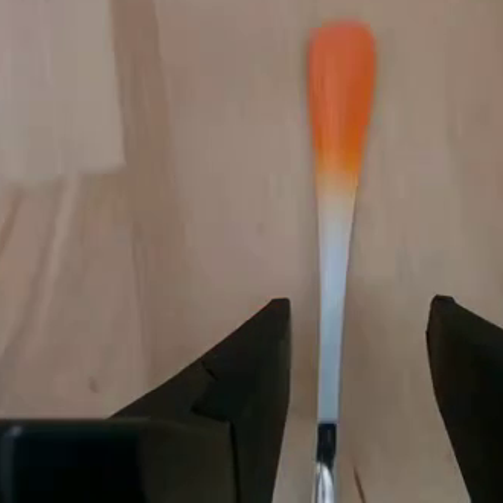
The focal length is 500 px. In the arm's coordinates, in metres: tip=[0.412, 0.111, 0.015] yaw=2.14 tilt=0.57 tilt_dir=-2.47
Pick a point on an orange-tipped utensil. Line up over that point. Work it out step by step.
Orange-tipped utensil: at (343, 44)
Spot straight below the gripper: (362, 318)
Gap right in the image: about -0.005 m
Gap up in the image: about 0.078 m
Image right, in the arm's axes = (cos(yaw), sin(yaw)) = (cos(2.14), sin(2.14)) = (-0.539, 0.842)
Image up, in the arm's axes = (-sin(yaw), cos(yaw)) = (-0.842, -0.539)
Move = gap right * image right + gap up * image up = -0.005 * (-0.539, 0.842) + 0.078 * (-0.842, -0.539) = (-0.063, -0.046) m
Goal = tip + move = (0.412, 0.111) + (-0.063, -0.046) = (0.349, 0.065) m
Distance to move = sqrt((-0.063)^2 + (-0.046)^2) = 0.078 m
Lined up before the move (within 0.02 m)? 0.078 >= 0.02, so no
